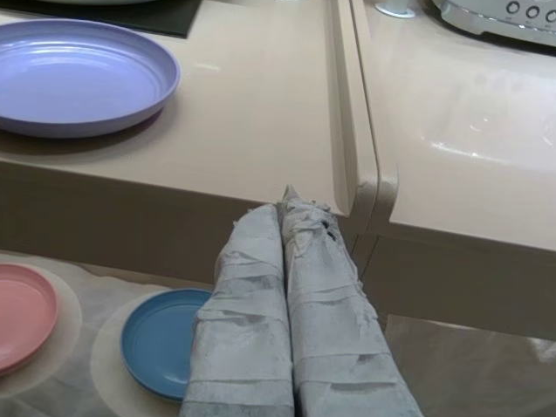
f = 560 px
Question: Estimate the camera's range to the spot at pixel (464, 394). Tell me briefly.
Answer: The spot at pixel (464, 394) sits about 706 mm away.

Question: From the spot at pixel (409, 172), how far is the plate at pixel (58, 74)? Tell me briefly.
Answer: Approximately 324 mm.

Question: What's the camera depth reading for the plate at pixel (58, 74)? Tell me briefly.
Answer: Roughly 507 mm.

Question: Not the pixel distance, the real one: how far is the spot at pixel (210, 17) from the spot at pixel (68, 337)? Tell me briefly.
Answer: Close to 468 mm.

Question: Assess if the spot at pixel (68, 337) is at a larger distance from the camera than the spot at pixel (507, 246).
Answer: yes

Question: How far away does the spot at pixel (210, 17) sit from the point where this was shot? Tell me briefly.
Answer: Approximately 671 mm.

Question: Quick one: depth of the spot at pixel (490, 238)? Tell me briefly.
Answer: Depth: 425 mm.

